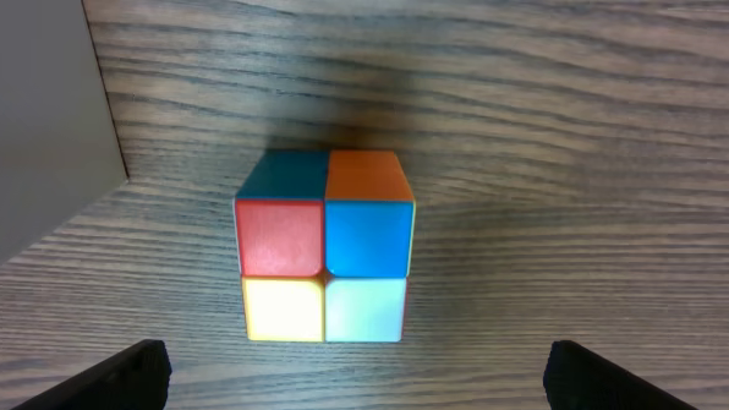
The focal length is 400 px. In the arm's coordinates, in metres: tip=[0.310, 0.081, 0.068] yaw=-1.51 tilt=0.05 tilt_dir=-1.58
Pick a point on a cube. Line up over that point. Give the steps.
Cube: pixel (363, 300)
Where the gripper would land: (347, 297)
Offset right in the picture ~ 0.006 m
Offset up in the picture ~ -0.001 m
Picture right, in the arm's axes = (cos(yaw), sin(yaw)) = (cos(-1.51), sin(-1.51)) = (0.061, -0.998)
Picture up, in the arm's axes = (-sin(yaw), cos(yaw)) = (0.998, 0.061)
Move = offset right * picture right + offset up * picture up = 0.006 * (0.061, -0.998) + (-0.001) * (0.998, 0.061) = (-0.001, -0.006) m
Target = tip + move = (0.310, 0.081) + (-0.001, -0.006) = (0.309, 0.075) m
Length of the move = sqrt((-0.001)**2 + (-0.006)**2) = 0.006 m
Lined up before the move (within 0.02 m)? 0.006 < 0.02, so yes
